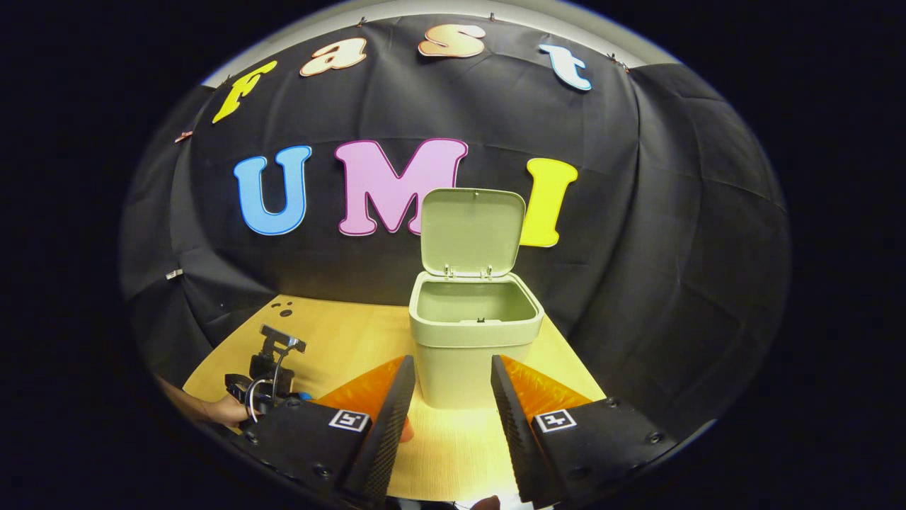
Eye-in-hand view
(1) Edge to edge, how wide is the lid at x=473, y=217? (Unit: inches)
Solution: 7.6 in
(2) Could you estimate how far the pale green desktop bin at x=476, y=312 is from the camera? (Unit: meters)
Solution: 0.531 m
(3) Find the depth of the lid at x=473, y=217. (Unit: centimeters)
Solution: 41.0 cm
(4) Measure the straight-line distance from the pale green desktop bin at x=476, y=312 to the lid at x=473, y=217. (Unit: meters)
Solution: 0.262 m
